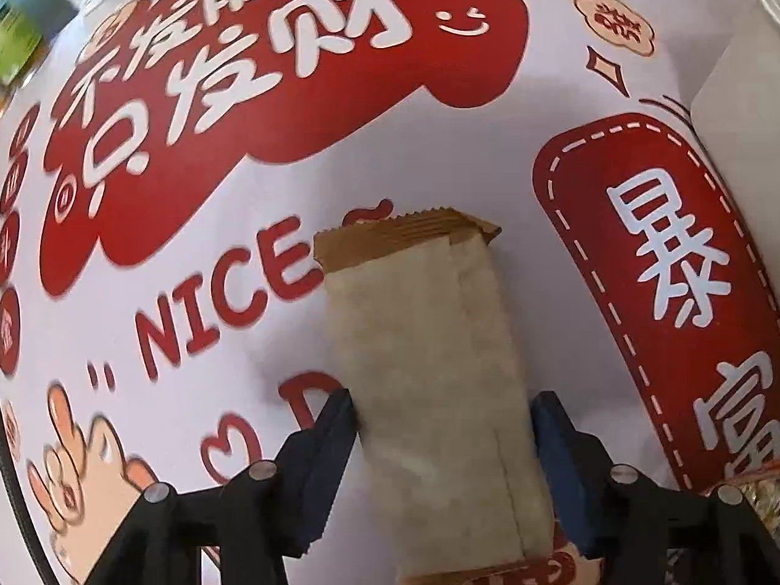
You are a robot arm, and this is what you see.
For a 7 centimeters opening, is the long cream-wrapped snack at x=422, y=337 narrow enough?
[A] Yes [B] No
A
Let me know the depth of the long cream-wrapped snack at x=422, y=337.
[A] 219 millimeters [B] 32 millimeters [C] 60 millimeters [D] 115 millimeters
D
